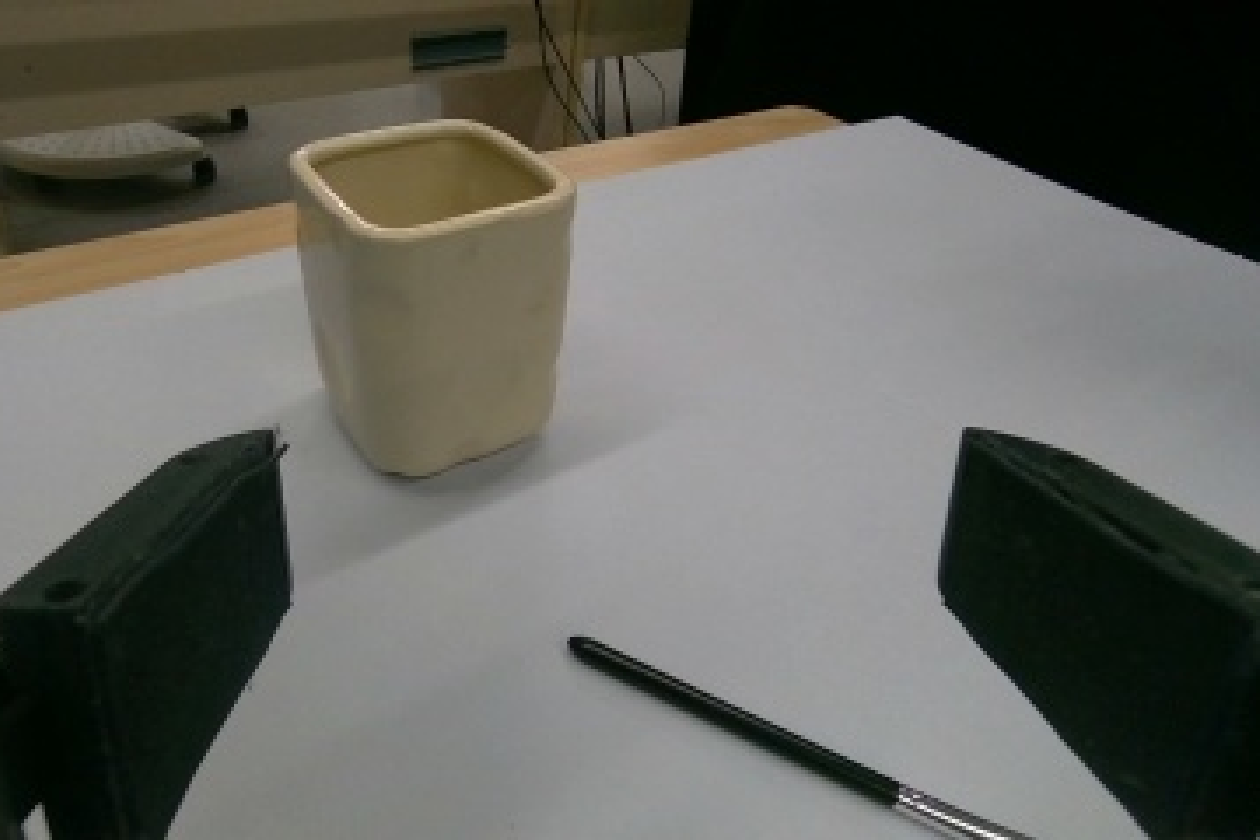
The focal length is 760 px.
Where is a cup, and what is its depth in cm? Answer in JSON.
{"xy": [418, 278], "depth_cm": 23.2}
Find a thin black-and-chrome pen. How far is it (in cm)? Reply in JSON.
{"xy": [876, 782], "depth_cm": 21.6}
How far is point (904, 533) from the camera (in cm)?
29.3
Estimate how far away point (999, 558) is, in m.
0.084
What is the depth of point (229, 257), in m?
0.447
